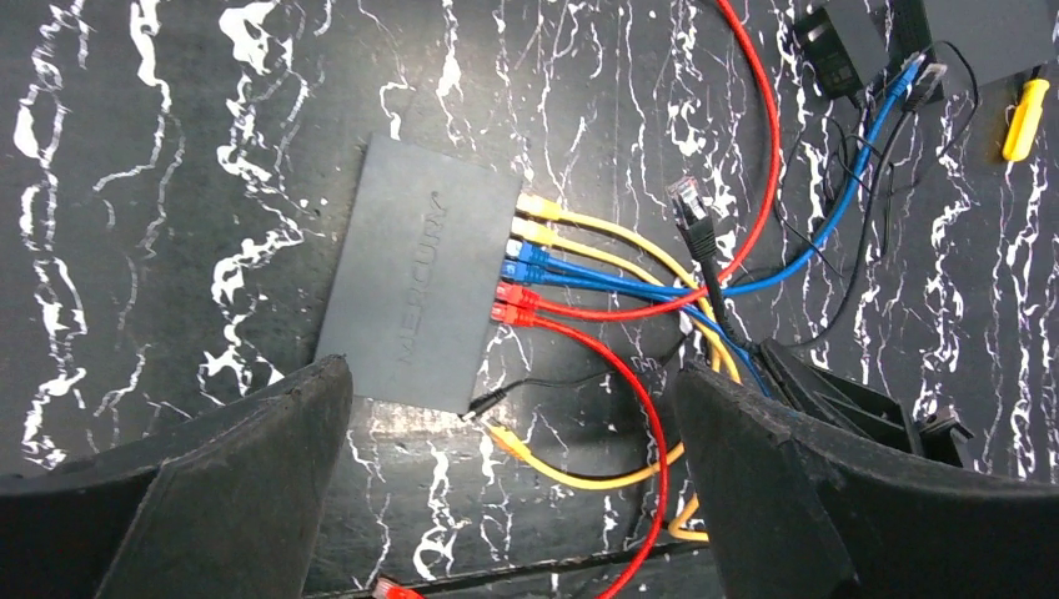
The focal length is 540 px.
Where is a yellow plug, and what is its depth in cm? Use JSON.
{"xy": [531, 205], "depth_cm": 36.5}
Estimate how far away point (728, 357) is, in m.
0.396
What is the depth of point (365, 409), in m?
0.352
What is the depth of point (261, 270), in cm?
33.1
